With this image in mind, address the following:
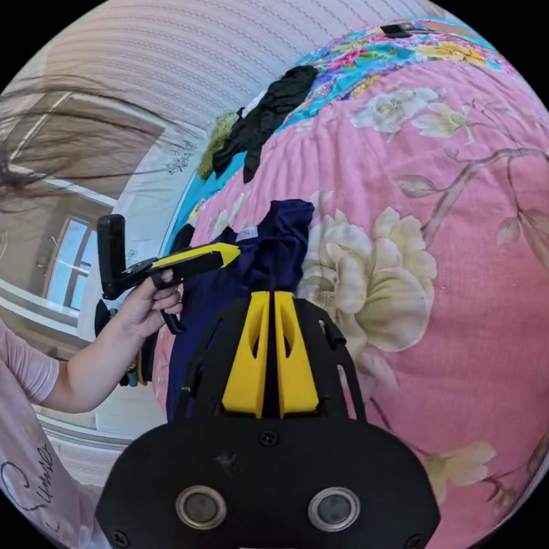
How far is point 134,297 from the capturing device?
0.676 ft

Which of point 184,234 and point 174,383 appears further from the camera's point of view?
point 184,234

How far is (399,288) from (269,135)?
0.53 meters

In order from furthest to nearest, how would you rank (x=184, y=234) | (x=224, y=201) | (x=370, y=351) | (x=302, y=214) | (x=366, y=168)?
(x=184, y=234) → (x=224, y=201) → (x=302, y=214) → (x=366, y=168) → (x=370, y=351)

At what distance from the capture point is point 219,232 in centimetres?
46.7

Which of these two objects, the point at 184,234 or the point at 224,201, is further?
the point at 184,234

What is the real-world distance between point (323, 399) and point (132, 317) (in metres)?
0.26

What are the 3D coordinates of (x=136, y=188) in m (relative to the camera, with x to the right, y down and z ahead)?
(-1.053, -0.691, 1.123)

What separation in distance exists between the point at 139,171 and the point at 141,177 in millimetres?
64

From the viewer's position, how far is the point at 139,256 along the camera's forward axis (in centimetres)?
112.1

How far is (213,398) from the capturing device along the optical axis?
0.181 ft

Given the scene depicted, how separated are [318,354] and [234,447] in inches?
1.95

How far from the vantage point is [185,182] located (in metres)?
1.35

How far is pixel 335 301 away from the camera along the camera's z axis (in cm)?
17.8

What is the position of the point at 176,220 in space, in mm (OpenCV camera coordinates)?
(-726, -413, 1255)

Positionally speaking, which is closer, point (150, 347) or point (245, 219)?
point (245, 219)

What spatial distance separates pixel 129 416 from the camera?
0.99m

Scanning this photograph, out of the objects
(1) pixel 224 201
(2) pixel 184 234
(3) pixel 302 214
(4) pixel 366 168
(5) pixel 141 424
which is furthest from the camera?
(5) pixel 141 424

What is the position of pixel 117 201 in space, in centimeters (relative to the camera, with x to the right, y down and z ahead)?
(-121.9, -61.0, 108.8)

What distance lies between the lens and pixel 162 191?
4.070 feet

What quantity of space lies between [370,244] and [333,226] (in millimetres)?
52

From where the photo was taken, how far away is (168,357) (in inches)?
20.32

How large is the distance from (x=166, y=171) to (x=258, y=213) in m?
1.46
